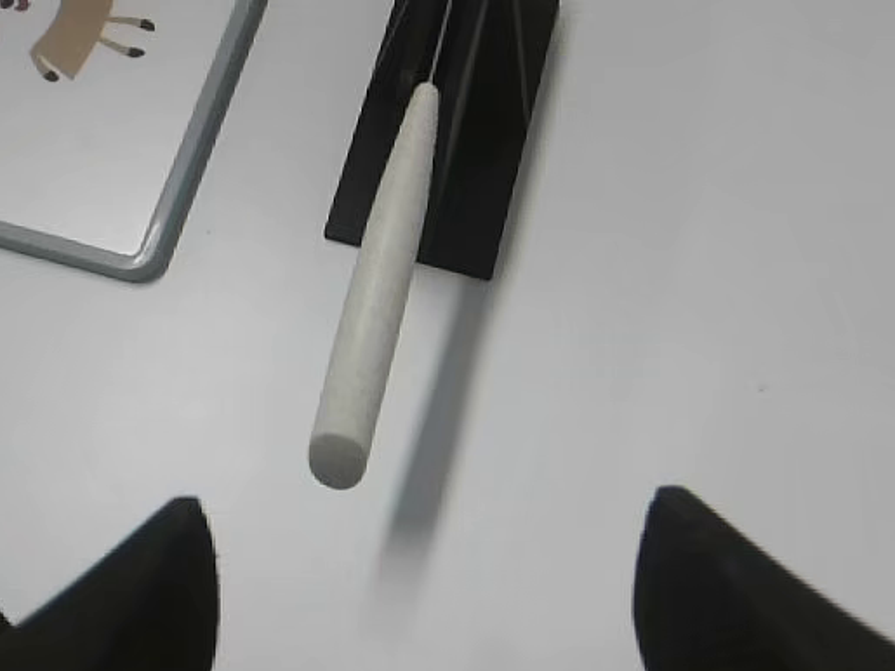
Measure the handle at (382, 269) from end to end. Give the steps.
Physical size ≈ 13.0 cm
Endpoints: (330, 485), (429, 83)
Size in the image = √((429 − 330)² + (485 − 83)²) = 414 px
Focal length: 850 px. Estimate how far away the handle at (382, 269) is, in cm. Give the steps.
Distance = focal length × physical size / size in the image = 850 × 13.0 / 414 = 26.7 cm
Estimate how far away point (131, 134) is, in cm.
38.2
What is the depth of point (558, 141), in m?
0.406
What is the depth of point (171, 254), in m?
0.378
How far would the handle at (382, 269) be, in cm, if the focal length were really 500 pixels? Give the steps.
Distance = focal length × physical size / size in the image = 500 × 13.0 / 414 = 15.7 cm
